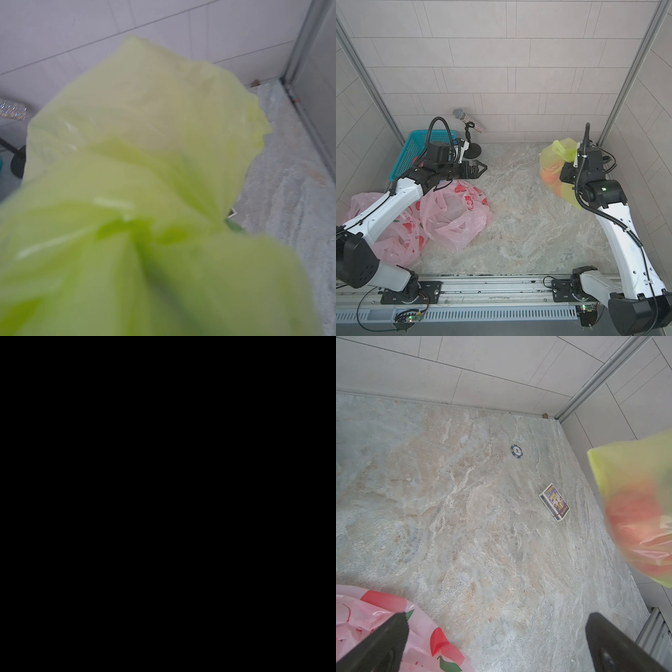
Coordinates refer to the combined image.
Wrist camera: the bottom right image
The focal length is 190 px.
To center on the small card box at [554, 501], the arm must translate right.
